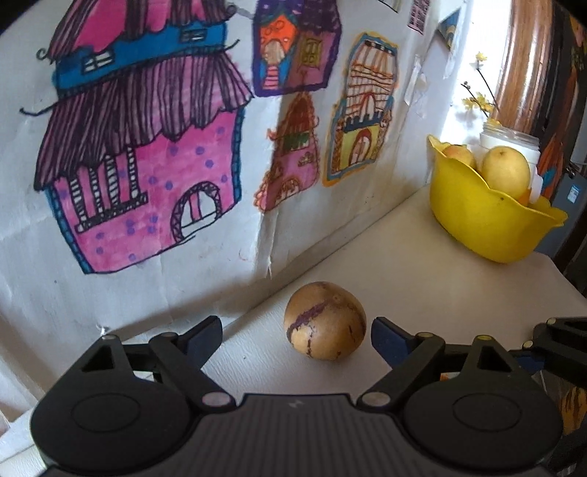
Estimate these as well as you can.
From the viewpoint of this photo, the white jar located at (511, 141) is 20.6 centimeters away.
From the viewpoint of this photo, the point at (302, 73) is 10.1 centimeters away.
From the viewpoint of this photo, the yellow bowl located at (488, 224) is 23.9 centimeters away.
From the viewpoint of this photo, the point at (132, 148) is 7.0 centimeters away.
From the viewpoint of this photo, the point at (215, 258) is 12.0 centimeters away.
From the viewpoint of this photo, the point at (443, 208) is 29.3 centimeters away.
